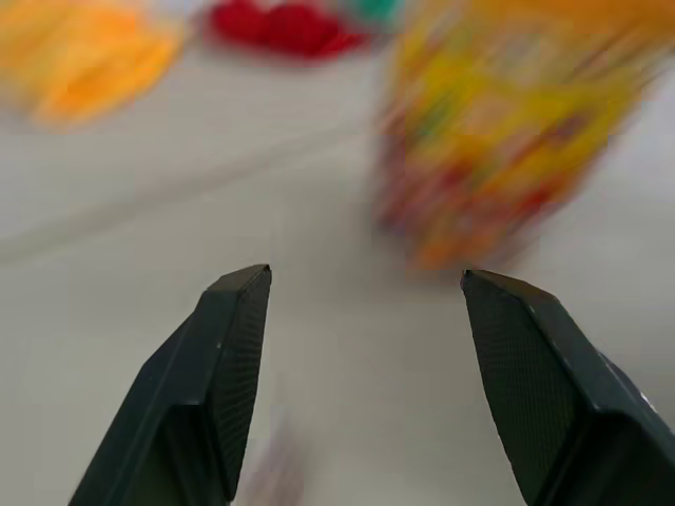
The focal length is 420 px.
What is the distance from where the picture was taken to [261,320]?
0.089m

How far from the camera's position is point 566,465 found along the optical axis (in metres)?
0.061

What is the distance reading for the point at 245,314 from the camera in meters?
0.076

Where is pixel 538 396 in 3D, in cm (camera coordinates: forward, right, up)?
(6.7, 3.2, -2.3)

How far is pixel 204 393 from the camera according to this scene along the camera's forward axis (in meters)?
0.059

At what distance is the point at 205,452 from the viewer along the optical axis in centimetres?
6.2

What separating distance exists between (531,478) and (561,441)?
0.013 metres

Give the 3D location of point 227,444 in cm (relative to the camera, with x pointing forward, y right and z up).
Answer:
(6.6, -1.8, -3.0)

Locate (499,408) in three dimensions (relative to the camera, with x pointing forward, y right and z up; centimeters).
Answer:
(8.2, 3.2, -3.1)

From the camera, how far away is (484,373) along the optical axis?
9.3 centimetres

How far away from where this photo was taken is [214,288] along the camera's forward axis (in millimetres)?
79

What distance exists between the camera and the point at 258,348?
8.7 centimetres

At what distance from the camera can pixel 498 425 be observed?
8.3 cm
